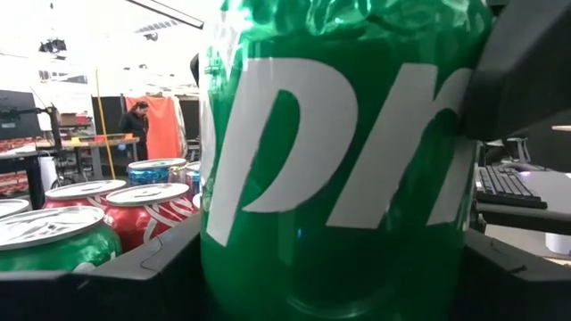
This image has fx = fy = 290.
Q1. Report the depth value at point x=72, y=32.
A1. ~417.8cm

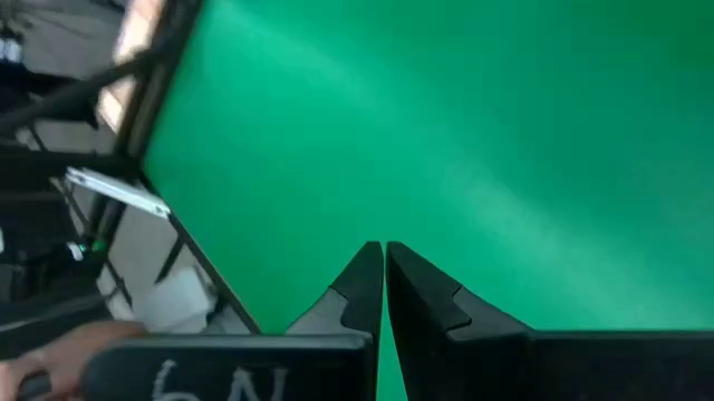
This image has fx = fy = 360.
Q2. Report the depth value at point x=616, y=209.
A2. ~28.5cm

